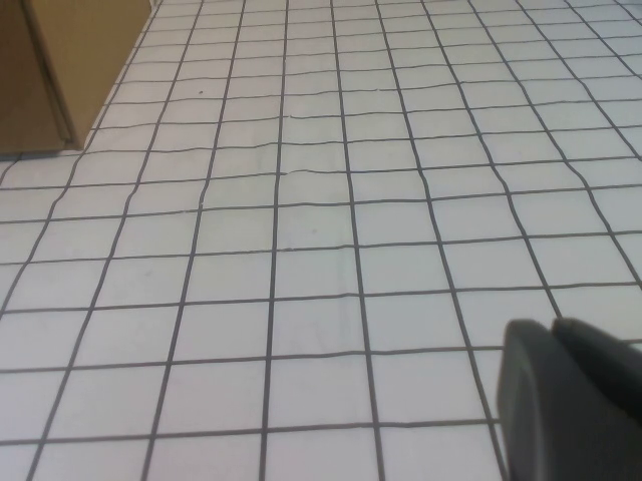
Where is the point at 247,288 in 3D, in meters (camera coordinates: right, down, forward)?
(-0.036, 0.022, 0.327)

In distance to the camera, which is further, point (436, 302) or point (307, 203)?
point (307, 203)

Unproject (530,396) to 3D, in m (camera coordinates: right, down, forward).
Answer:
(0.034, 0.024, 0.097)

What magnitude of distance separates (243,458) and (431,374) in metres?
0.09

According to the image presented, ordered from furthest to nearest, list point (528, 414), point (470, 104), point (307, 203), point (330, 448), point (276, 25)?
point (276, 25)
point (470, 104)
point (307, 203)
point (330, 448)
point (528, 414)

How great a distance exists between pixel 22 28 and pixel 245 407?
0.907 feet

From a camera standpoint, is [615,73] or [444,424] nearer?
[444,424]

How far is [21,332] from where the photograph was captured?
31.2cm

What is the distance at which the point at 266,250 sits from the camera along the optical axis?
0.35 metres

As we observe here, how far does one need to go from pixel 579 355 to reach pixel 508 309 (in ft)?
0.74

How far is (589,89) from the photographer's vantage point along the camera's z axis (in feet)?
1.56

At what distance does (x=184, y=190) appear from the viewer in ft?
1.31

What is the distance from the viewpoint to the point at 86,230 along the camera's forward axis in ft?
1.22

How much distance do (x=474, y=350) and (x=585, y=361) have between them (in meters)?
0.21

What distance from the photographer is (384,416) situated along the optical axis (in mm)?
263

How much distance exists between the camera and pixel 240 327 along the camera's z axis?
306mm

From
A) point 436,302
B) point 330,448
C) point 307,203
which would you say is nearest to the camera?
point 330,448

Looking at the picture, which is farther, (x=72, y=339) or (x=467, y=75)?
(x=467, y=75)

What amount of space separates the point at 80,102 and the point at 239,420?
0.29m

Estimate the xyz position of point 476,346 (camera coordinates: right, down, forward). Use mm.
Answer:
(79, 48, 292)

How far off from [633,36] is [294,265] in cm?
41.4

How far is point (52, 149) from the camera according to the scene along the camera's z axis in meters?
0.43

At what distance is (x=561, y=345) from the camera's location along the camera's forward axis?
9.7 centimetres
